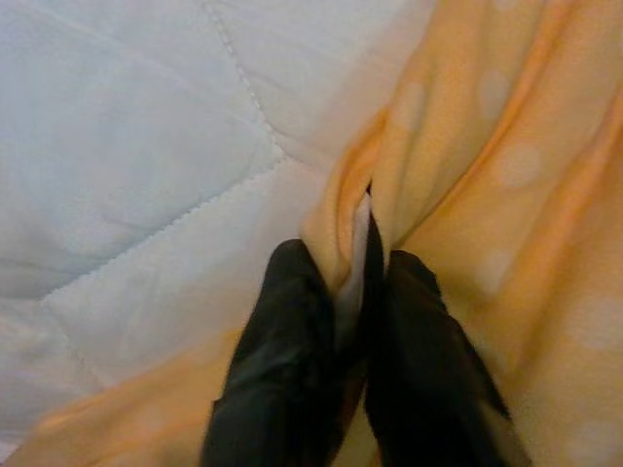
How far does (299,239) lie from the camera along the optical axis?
0.260 feet

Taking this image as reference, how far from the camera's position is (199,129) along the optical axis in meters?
0.109

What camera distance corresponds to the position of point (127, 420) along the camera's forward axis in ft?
0.326

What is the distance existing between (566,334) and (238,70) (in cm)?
9.7

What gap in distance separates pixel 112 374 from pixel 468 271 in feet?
0.312

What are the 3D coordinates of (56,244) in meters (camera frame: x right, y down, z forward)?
(-0.066, 0.004, 0.102)

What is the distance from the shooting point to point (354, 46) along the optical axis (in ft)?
0.337

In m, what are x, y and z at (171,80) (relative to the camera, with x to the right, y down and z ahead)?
(-0.038, -0.041, 0.106)

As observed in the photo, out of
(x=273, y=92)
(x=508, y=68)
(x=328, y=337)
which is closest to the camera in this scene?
(x=328, y=337)

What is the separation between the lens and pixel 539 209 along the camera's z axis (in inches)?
3.34

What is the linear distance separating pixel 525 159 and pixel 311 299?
0.189ft

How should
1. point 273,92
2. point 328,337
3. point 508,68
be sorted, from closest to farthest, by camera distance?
point 328,337, point 508,68, point 273,92

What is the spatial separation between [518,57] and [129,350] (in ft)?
0.386

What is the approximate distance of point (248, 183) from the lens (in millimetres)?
103

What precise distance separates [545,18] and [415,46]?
0.027 m

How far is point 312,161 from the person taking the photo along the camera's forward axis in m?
0.100

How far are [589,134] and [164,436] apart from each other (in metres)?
0.119

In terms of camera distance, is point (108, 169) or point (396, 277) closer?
point (396, 277)

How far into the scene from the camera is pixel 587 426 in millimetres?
72

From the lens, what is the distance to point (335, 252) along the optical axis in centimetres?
6.8

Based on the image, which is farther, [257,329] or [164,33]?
[164,33]

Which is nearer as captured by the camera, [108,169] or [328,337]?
[328,337]

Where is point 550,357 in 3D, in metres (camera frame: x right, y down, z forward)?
(0.046, 0.024, 0.076)
